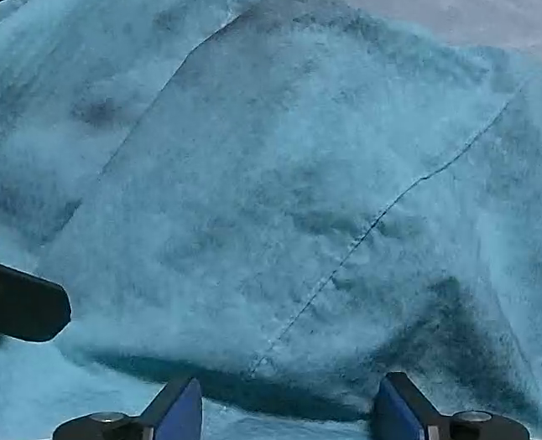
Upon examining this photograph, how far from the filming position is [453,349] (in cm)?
13.9

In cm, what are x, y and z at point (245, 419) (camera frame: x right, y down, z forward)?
(-0.6, 4.8, 14.5)

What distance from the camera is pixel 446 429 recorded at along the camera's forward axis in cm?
9.4

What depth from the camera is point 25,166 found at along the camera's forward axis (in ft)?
0.655

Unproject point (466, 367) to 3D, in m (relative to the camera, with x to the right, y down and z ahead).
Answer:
(0.046, 0.035, 0.138)

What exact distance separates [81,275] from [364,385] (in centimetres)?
8.1

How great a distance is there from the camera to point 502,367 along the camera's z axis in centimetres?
13.6

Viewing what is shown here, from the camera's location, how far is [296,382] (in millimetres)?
139

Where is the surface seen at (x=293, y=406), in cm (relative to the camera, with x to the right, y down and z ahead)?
(0.5, 4.4, 14.2)

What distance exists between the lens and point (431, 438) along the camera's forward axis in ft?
0.302

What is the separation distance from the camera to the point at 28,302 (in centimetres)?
15.0

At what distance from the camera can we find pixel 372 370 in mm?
139

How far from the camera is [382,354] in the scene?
13.9 cm
